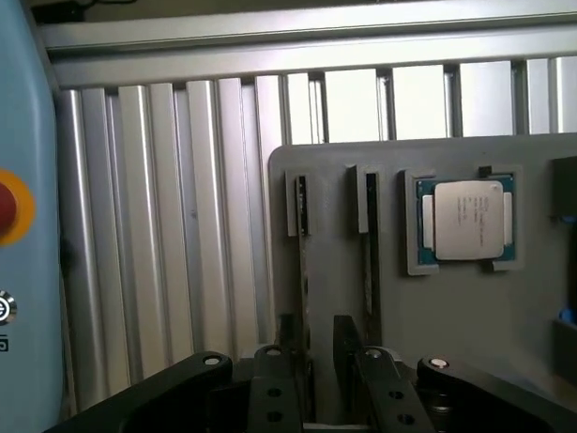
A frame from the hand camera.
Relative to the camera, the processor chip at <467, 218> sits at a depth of 198 mm.
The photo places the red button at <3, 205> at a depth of 162 mm.
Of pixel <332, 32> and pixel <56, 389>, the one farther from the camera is pixel <332, 32>.
